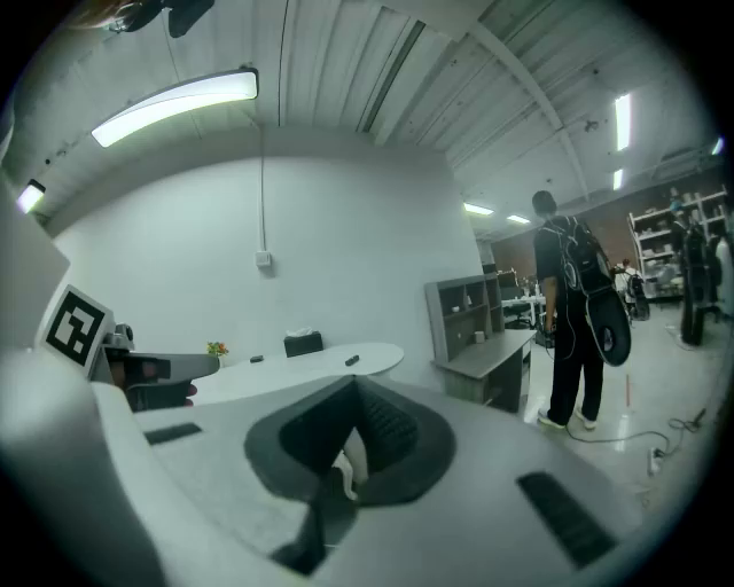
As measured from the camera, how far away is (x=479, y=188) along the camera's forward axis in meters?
2.429

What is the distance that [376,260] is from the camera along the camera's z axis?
1.195 meters

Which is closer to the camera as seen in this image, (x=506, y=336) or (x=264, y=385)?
(x=264, y=385)

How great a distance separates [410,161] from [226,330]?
6.777 ft

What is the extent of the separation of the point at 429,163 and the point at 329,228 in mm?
1419

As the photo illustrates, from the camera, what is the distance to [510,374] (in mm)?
1005

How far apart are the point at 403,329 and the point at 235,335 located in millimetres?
1079

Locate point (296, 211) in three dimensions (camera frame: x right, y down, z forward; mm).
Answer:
(-422, -534, 1042)

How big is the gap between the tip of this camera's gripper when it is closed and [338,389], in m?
0.017

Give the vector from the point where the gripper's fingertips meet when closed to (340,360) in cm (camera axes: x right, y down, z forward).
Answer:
(-8.1, 23.7, 60.1)

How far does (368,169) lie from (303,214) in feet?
2.345

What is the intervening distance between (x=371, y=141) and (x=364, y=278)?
1.329 meters

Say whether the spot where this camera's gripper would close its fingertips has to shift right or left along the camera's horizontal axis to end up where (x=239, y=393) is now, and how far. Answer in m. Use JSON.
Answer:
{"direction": "left", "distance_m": 0.394}

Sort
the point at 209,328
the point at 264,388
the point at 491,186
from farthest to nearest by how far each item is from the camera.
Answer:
the point at 491,186
the point at 209,328
the point at 264,388

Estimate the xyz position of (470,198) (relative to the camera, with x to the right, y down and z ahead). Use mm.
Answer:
(2148, -1833, 2815)

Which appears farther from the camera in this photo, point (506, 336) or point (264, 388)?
point (506, 336)

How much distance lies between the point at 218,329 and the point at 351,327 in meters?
0.804

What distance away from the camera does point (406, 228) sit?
1316 millimetres

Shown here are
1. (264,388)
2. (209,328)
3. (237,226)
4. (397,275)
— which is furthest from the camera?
(397,275)

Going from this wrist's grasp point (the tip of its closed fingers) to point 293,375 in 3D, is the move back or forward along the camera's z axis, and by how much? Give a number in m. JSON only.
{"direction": "forward", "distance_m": 0.492}

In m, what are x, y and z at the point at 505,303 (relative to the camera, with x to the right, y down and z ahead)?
(2.751, 0.203, 2.746)

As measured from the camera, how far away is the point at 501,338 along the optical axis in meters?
1.268

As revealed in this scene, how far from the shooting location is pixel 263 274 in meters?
0.943

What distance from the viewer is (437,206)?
4.848 feet

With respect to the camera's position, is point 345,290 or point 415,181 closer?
point 345,290

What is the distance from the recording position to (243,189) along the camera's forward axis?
0.933m

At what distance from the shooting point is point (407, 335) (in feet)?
3.992
